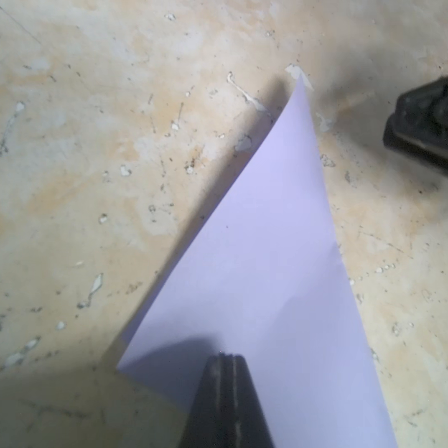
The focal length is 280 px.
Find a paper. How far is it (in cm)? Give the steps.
Location: (268, 263)
Opposite edges: (128, 327), (346, 270)
Apparent size = sqrt((346 - 128)^2 + (327 - 270)^2) = 225 px
Real size: about 9.2 cm
Depth = focal length * real size / apparent size = 280 * 9.2 / 225 = 11.4 cm
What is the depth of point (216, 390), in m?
0.076
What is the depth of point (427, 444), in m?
0.133
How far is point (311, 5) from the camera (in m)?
0.187
